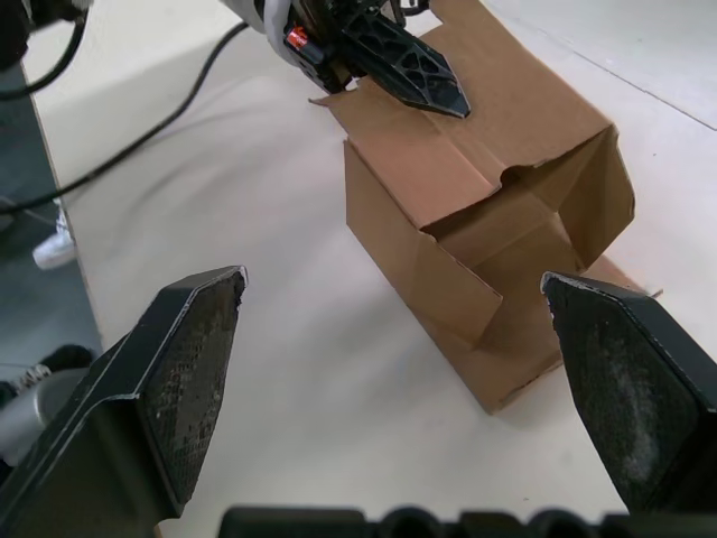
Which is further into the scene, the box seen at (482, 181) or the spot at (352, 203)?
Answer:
the spot at (352, 203)
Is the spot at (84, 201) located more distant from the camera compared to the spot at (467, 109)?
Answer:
yep
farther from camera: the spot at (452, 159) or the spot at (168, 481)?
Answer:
the spot at (452, 159)
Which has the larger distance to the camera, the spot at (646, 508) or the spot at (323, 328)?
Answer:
the spot at (323, 328)
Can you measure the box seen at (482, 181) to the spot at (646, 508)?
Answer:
0.127 metres
